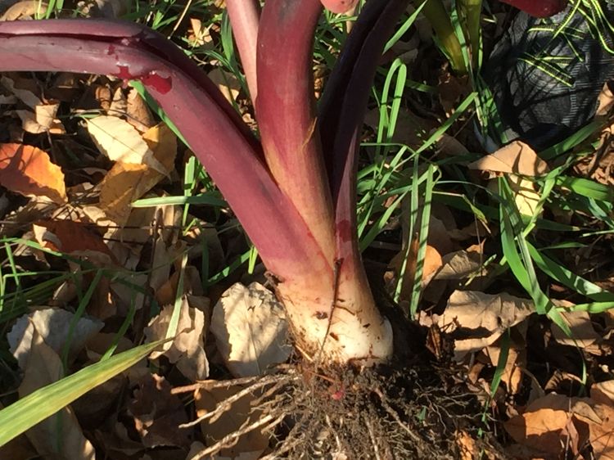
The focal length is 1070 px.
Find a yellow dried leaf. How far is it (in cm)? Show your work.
Position in the image: (512, 160)
Edges: (470, 163), (545, 162)
Size in the image = √((545 - 470)² + (163 - 162)²) = 75 px
Real size ≈ 6.0 cm
Depth = focal length × real size / size in the image = 1070 × 6.0 / 75 = 85.6 cm
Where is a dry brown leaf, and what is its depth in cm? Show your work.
Position in the image: (63, 419)
Edges: (33, 332), (66, 457)
Size in the image = √((66 - 33)² + (457 - 332)²) = 129 px
Real size ≈ 9.1 cm
Depth = focal length × real size / size in the image = 1070 × 9.1 / 129 = 75.5 cm
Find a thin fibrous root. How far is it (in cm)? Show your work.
Position in the image: (237, 398)
Edges: (179, 427), (297, 376)
Size in the image = √((297 - 179)² + (427 - 376)²) = 129 px
Real size ≈ 8.8 cm
Depth = focal length × real size / size in the image = 1070 × 8.8 / 129 = 73.0 cm
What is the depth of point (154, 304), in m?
0.840
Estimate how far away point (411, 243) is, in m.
0.821
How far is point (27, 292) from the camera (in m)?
0.836
